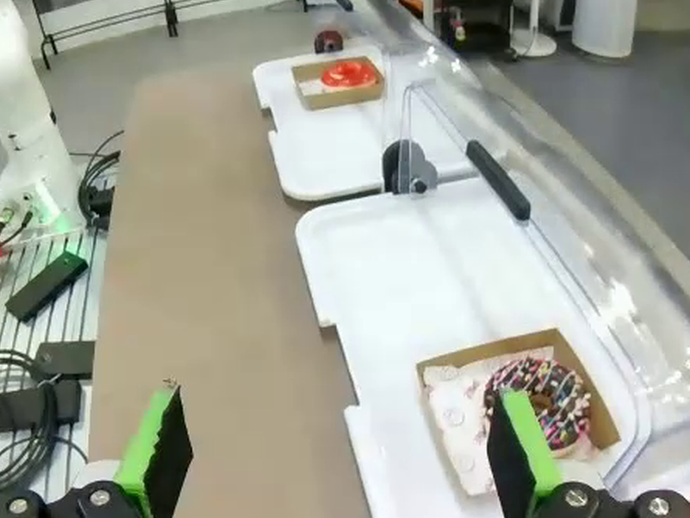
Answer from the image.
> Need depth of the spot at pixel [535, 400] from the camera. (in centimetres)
Maybe 44.7cm.
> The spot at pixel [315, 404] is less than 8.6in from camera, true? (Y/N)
N
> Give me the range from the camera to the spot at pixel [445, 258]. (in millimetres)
The depth is 617mm.
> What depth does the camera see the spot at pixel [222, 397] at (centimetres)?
I'd say 51.0cm.
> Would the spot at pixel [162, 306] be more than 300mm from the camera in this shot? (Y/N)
Y
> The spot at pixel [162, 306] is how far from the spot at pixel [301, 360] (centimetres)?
Best guess: 18.0cm.
